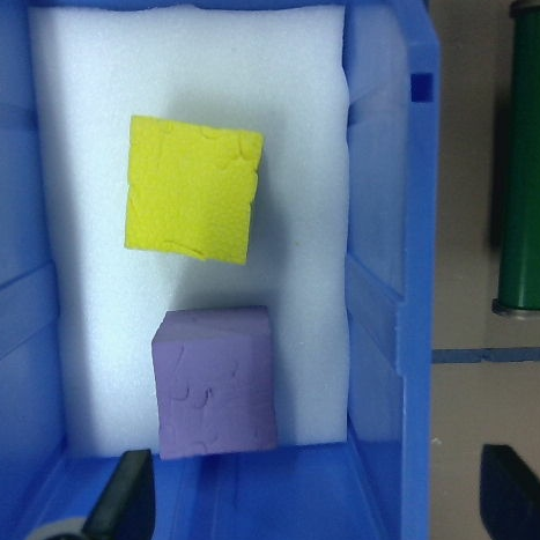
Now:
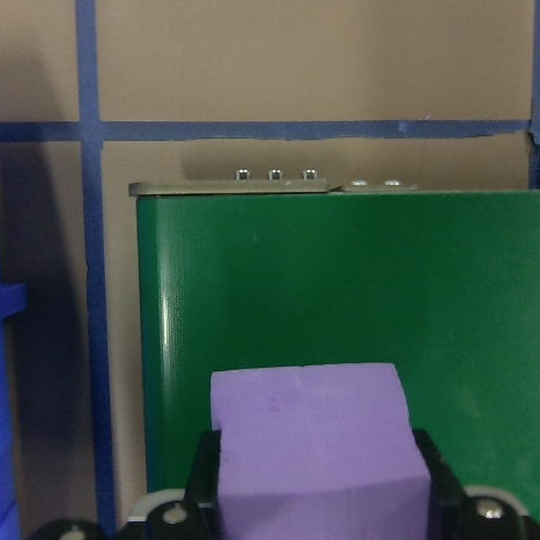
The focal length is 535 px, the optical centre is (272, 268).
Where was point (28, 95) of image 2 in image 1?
out of view
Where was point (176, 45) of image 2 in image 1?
out of view
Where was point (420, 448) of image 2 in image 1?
on the gripper
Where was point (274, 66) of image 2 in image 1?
out of view
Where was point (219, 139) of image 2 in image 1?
out of view
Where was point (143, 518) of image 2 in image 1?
on the gripper
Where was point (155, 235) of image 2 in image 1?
out of view
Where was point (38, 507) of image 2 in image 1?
hidden
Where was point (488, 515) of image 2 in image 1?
on the gripper
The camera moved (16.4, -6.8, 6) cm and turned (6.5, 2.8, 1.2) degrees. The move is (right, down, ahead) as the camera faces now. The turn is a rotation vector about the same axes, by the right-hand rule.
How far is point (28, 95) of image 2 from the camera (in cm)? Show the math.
Match in image 1: out of view, so can't triangulate
Depth ≈ 27.1 cm
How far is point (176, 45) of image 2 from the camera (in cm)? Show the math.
Match in image 1: out of view, so can't triangulate
Depth ≈ 27.5 cm
